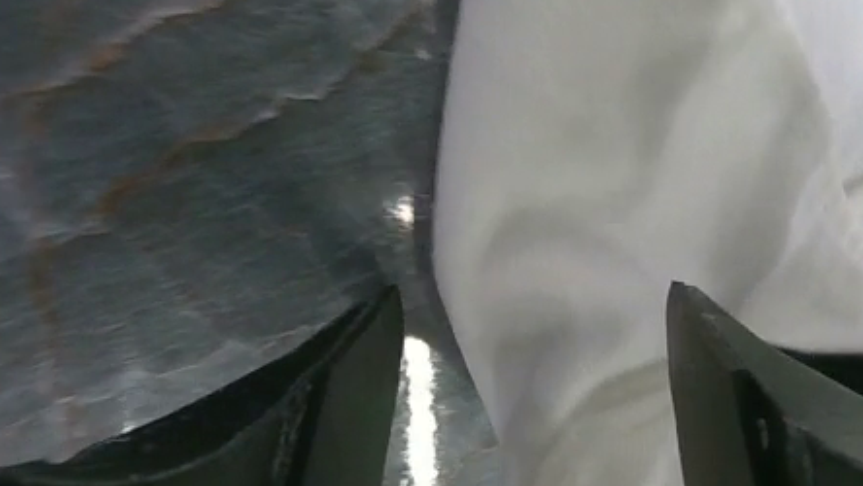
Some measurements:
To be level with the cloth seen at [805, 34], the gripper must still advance 0.057 metres.
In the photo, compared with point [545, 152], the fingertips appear lower.
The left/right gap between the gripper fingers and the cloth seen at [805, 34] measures 0.060 metres right.
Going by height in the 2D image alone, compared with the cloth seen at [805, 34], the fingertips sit lower.
